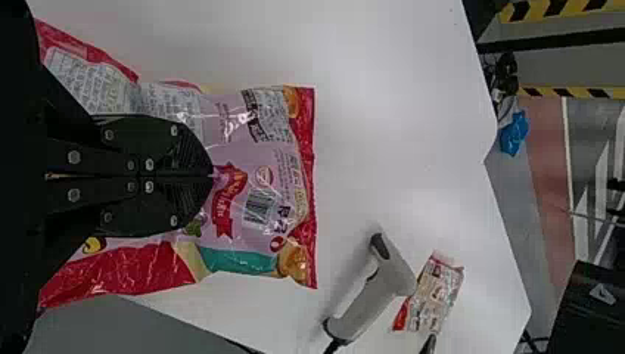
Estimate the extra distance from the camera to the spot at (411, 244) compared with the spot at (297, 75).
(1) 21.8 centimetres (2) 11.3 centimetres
1
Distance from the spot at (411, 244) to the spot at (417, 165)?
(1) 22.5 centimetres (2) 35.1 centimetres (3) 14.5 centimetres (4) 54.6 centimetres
3
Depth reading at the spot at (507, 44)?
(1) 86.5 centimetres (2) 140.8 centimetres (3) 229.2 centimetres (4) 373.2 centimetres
2
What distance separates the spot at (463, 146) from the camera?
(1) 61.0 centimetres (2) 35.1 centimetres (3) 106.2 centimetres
1
